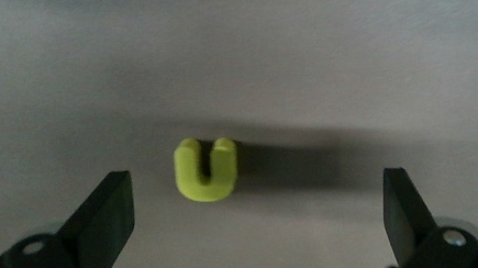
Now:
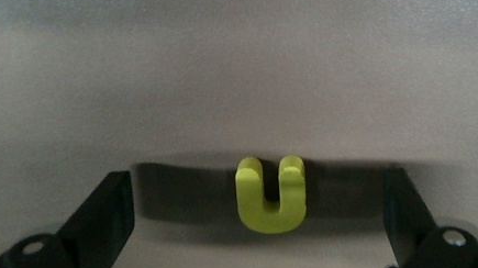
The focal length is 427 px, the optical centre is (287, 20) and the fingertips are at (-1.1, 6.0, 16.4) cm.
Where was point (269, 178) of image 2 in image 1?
[206, 156]
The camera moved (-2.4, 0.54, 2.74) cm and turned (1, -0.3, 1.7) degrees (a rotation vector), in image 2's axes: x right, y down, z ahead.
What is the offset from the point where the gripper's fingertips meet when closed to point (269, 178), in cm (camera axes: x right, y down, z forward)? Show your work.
Same point in image 1: (206, 156)
Lens distortion: small
Corrected for the turn = (206, 156) rotated by (-1, 0.3, -1.7) degrees = (212, 166)
Disparity in x = 212 − 269 = -57 px
Pixels from centre = 212 − 287 = -75 px
Depth = (focal length × move right − pixels from centre × move ahead) ÷ disparity = (427 × (-2.4) − (-75) × 2.74) ÷ (-57) = (-1024.8 − (-205.5)) ÷ (-57) = -819.3 ÷ (-57) = 14.4 cm
Right of the camera = (x − centre x) × depth ÷ focal length = (269 − 287) × 14.4 ÷ 427 = -0.6 cm
Down from the camera = (y − centre y) × depth ÷ focal length = (178 − 20) × 14.4 ÷ 427 = 5.3 cm
From the fingertips = (right, down, depth) − fingertips = (-0.6, 5.3, 14.4) − (-1.1, 6.0, 16.4) = (0.5, -0.7, -2.0) cm
Is that point where the fingertips would close? yes
